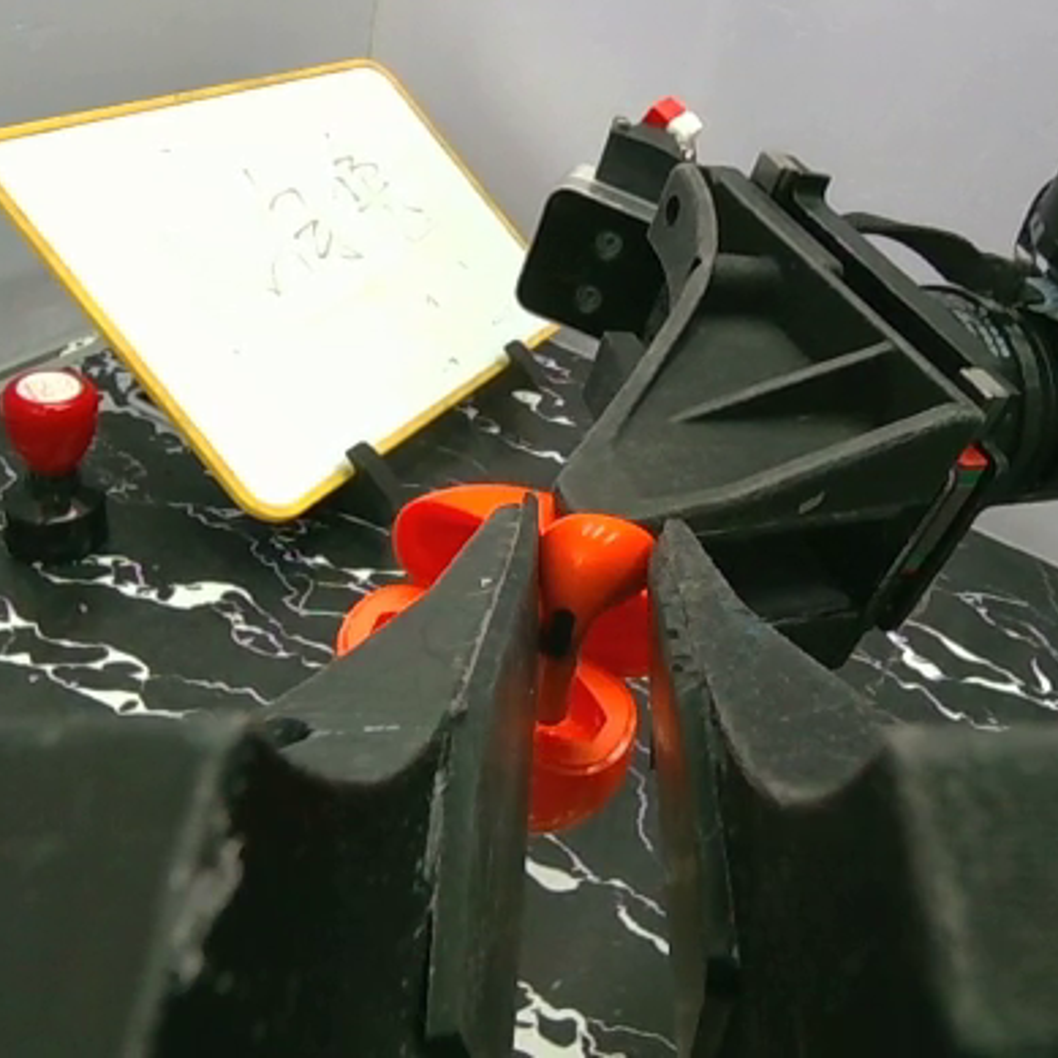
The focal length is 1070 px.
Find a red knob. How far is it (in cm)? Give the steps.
Position in the image: (47, 412)
Edge pixels: (48, 371), (48, 474)
Size in the image = 474 - 371 = 103 px
Real size ~ 4.2 cm
Depth = focal length * real size / size in the image = 1070 * 4.2 / 103 = 43.6 cm
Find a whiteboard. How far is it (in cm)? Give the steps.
Position in the image: (278, 243)
Edge pixels: (163, 98), (420, 425)
Size in the image = sqrt((420 - 163)**2 + (425 - 98)**2) = 416 px
Real size ~ 21.0 cm
Depth = focal length * real size / size in the image = 1070 * 21.0 / 416 = 54.0 cm
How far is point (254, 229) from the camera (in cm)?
53.5
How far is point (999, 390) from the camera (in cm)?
20.3
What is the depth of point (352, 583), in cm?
47.6
